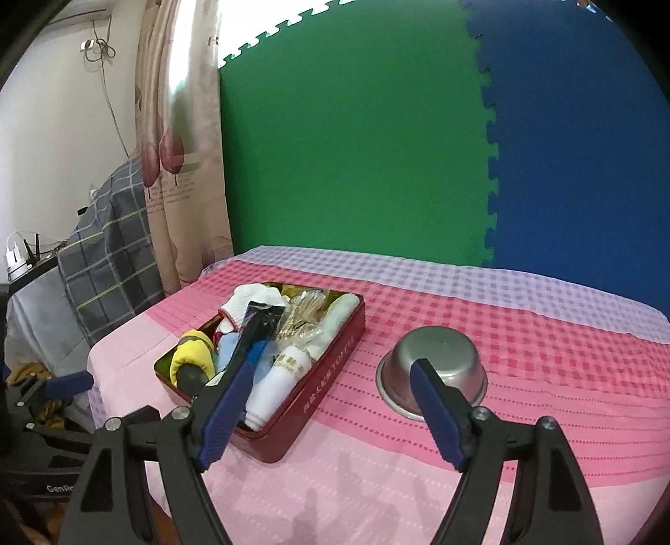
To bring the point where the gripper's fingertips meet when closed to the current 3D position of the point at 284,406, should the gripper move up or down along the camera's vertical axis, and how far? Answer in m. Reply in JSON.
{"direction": "down", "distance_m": 0.061}

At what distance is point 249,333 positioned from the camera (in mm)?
258

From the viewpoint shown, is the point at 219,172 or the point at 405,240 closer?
the point at 405,240

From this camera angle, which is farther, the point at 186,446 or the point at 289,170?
the point at 289,170

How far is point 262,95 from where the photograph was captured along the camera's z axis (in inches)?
21.43

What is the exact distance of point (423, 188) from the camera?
0.493m

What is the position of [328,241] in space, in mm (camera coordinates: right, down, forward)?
(-5, -124, 667)

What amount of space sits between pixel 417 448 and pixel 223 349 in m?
0.227

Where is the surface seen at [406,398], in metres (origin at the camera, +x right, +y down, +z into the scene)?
(0.075, 0.108, 0.232)

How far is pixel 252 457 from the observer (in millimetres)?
194

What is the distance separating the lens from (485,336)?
31.0cm

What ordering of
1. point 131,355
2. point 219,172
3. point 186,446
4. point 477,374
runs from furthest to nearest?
1. point 219,172
2. point 131,355
3. point 477,374
4. point 186,446

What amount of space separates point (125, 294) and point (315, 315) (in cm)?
81.9

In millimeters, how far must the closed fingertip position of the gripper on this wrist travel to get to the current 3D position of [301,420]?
129

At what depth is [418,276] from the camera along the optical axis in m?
0.493

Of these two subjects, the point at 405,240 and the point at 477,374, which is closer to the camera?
the point at 477,374

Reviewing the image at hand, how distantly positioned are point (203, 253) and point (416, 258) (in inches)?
24.71

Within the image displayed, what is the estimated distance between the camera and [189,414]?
69 mm

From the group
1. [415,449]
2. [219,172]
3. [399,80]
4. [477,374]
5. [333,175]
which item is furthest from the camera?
[219,172]

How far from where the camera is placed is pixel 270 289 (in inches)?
13.80

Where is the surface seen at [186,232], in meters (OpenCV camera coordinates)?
(-0.422, -0.166, 0.657)

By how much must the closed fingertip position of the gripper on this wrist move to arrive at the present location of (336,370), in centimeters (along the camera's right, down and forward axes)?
(0.5, 5.4, 15.0)

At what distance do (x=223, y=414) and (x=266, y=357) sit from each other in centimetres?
19.7

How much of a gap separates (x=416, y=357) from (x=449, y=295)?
221 mm

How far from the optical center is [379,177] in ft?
1.737

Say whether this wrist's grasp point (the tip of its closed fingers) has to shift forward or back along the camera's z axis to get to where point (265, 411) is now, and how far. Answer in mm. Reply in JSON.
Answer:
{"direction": "forward", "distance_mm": 55}

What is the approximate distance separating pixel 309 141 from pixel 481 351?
578 mm
